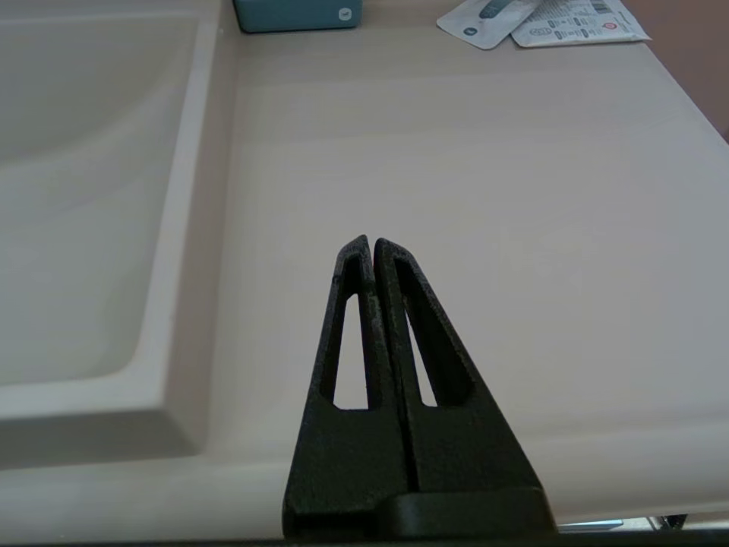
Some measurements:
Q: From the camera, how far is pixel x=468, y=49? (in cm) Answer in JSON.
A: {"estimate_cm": 44.8}
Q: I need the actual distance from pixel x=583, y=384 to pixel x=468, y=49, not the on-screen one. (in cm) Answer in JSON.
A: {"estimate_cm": 32.2}
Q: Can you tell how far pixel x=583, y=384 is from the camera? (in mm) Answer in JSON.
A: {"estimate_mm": 266}
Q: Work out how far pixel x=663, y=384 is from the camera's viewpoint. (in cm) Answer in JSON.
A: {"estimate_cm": 26.7}
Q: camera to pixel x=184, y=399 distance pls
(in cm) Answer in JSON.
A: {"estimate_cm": 22.3}
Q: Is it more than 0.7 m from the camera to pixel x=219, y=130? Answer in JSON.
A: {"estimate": false}
